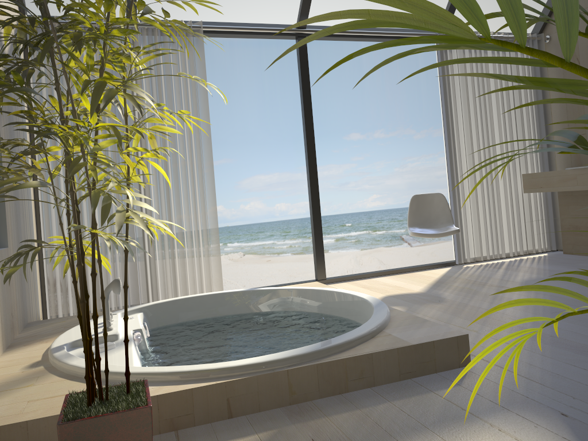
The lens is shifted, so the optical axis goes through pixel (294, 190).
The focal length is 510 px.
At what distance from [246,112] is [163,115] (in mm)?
13308

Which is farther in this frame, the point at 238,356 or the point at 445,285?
the point at 445,285

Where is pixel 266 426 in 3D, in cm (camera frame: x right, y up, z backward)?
(-9, -75, -162)

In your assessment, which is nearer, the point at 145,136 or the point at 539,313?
the point at 539,313

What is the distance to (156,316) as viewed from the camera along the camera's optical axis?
10.0 ft

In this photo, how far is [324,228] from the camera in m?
14.8

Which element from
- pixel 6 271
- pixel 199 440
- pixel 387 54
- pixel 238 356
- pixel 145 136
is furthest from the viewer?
pixel 387 54

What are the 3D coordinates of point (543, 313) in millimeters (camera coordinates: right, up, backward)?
(1325, -657, -2699)

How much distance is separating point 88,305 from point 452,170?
380 cm

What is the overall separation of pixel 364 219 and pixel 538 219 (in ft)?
33.2

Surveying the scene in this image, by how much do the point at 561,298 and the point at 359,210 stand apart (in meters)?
11.9

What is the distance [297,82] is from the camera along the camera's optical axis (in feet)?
48.5

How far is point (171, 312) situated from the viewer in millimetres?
3114

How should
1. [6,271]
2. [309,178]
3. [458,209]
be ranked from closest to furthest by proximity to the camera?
[6,271], [309,178], [458,209]

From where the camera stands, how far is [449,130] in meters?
4.49

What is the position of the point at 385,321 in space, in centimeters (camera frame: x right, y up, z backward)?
(40, -57, -222)

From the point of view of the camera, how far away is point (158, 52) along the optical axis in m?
3.69

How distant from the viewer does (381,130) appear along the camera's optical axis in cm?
1493

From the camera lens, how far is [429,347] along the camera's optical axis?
6.42ft

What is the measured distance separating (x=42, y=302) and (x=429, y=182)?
12.8 m

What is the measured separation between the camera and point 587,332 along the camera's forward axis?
2.31 m

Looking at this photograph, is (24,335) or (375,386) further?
(24,335)

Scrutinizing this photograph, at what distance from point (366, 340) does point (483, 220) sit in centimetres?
292
